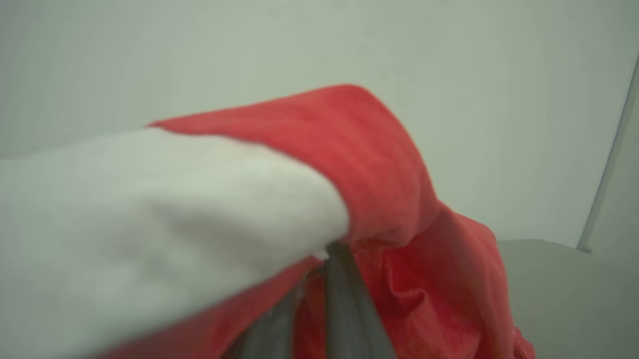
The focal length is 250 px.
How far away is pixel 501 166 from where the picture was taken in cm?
67.9

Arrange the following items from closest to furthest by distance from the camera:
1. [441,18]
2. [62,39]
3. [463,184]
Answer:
[62,39], [441,18], [463,184]

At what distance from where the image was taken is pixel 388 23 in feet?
1.781

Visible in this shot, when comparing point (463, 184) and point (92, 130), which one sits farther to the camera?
point (463, 184)

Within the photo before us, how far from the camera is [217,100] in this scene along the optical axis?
0.506m

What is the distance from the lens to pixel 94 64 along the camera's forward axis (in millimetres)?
422

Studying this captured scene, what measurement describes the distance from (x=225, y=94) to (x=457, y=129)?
0.610 metres

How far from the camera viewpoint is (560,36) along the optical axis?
581 millimetres

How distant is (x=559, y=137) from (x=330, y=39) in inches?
28.32

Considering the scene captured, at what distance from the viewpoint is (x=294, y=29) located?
501mm

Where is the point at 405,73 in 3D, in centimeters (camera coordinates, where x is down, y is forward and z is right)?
(-30.9, 59.6, 21.2)

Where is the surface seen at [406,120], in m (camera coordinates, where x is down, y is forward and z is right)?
(-0.203, 0.635, 0.227)

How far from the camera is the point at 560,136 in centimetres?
67.9

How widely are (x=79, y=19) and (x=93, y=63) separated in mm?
73

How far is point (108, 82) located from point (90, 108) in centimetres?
6.2

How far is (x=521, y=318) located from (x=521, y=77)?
628 millimetres

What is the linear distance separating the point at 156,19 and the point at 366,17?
42.5 cm

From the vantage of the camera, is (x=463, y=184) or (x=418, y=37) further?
(x=463, y=184)

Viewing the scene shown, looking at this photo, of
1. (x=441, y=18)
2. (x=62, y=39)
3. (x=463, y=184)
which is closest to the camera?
(x=62, y=39)

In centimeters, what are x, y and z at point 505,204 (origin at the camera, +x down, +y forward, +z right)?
(2.1, 75.1, 58.8)

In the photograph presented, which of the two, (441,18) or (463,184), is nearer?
(441,18)

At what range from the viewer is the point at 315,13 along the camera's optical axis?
0.501 m

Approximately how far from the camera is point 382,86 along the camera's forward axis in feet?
1.943
